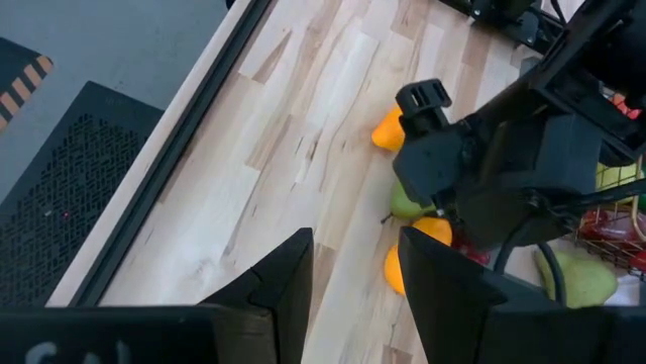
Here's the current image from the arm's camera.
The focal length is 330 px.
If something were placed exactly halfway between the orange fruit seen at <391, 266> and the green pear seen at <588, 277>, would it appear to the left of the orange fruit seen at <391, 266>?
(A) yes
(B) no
B
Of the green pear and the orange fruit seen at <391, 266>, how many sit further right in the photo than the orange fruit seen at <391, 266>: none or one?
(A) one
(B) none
A
